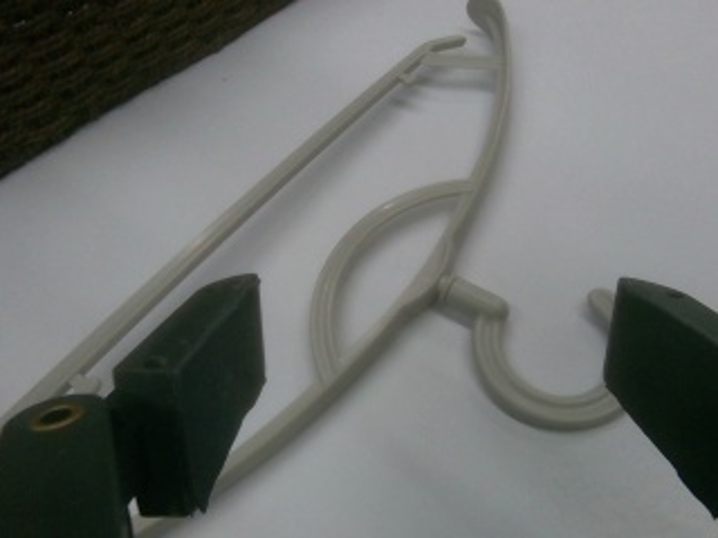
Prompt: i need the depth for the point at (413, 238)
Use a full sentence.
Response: Seen from the camera, the point at (413, 238) lies at a depth of 0.234 m.

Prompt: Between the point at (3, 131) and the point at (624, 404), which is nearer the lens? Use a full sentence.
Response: In the depth comparison of the point at (624, 404) and the point at (3, 131), the closer one is the point at (624, 404).

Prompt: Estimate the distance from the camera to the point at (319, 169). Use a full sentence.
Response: Seen from the camera, the point at (319, 169) lies at a depth of 0.274 m.

